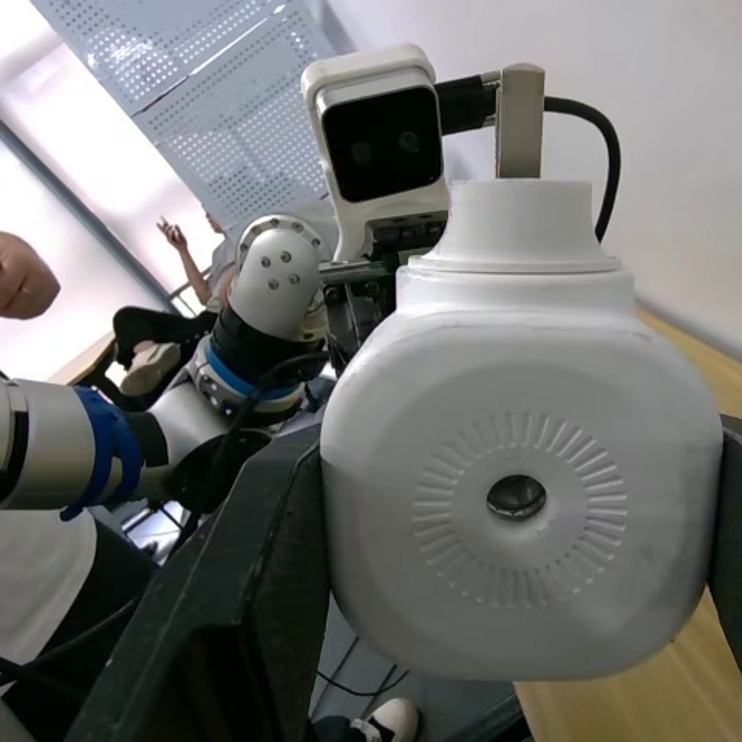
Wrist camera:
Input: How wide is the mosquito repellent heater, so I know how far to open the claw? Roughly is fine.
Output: ~0.06m.
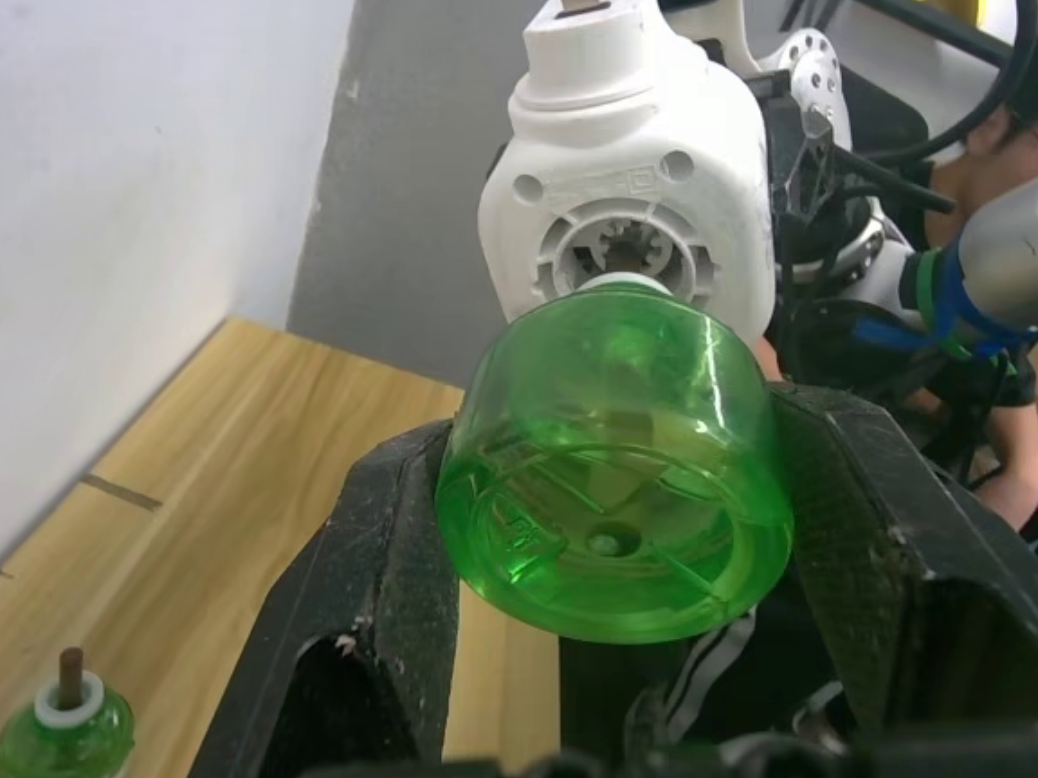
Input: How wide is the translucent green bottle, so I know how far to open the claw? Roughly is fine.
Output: ~0.04m.
